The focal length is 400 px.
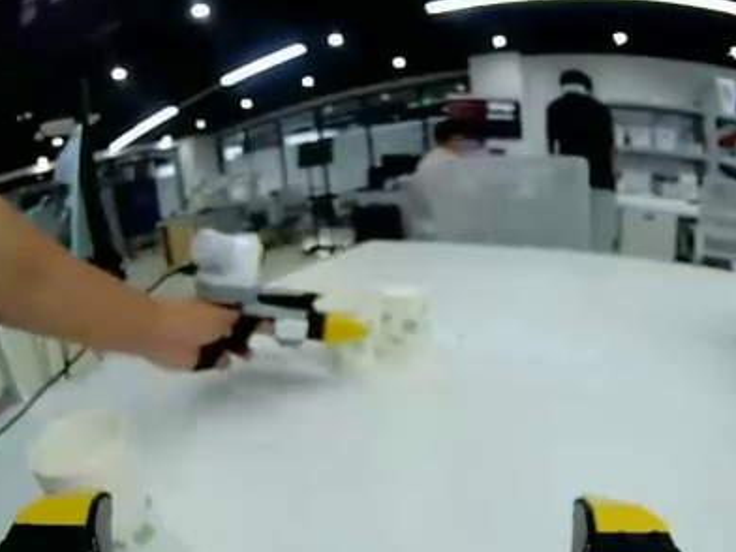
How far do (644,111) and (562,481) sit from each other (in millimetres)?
5222

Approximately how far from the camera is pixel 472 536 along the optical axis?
0.704 ft

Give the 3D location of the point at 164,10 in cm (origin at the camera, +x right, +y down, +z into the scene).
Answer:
(-174.9, -250.7, 269.0)

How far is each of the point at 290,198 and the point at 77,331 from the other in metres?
5.761

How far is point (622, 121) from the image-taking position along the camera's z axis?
12.784 feet

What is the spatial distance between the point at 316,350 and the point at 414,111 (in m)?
5.585

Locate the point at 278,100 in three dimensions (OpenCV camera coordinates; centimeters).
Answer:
(-127.6, -267.3, 549.5)

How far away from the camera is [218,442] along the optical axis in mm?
337

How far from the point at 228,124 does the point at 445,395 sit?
19.732ft

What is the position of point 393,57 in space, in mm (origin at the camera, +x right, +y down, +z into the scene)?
(396, -3045, 4940)

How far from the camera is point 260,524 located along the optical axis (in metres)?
0.236

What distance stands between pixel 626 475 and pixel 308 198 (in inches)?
230.09

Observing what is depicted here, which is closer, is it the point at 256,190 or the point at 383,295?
the point at 383,295

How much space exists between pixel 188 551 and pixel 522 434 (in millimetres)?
286

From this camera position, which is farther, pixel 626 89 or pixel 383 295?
pixel 626 89

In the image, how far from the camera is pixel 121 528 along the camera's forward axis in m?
0.172

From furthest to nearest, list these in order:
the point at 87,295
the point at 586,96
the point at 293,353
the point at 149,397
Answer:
the point at 586,96 → the point at 293,353 → the point at 149,397 → the point at 87,295

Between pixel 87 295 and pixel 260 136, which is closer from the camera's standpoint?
pixel 87 295

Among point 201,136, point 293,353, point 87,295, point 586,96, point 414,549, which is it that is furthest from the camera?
point 201,136

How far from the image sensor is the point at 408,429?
0.341 metres

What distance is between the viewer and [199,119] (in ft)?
17.528

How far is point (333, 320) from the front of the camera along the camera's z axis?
406 mm

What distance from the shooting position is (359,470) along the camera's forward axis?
0.291 metres
